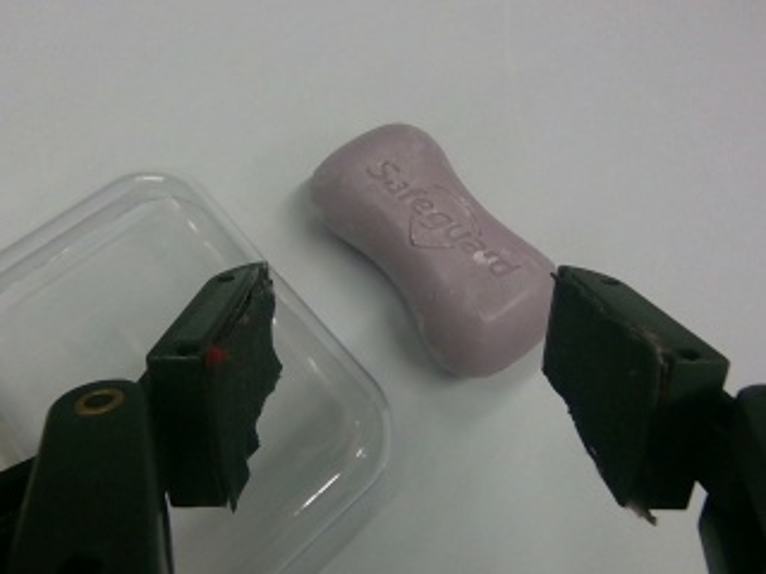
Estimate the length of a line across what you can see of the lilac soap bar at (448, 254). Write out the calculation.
Actual span ≈ 8.9 cm
Edge pixels: (355, 139), (526, 351)
Apparent span = √((526 - 355)² + (351 - 139)²) = 272 px
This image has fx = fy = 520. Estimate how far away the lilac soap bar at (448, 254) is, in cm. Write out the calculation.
Distance = focal length · actual span / apparent span = 520 · 8.9 / 272 = 17.0 cm
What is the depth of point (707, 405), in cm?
7.0
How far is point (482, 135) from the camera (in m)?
0.215
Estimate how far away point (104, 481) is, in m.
0.056
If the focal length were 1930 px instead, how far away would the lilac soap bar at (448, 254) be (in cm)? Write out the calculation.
Distance = focal length · actual span / apparent span = 1930 · 8.9 / 272 = 63.2 cm
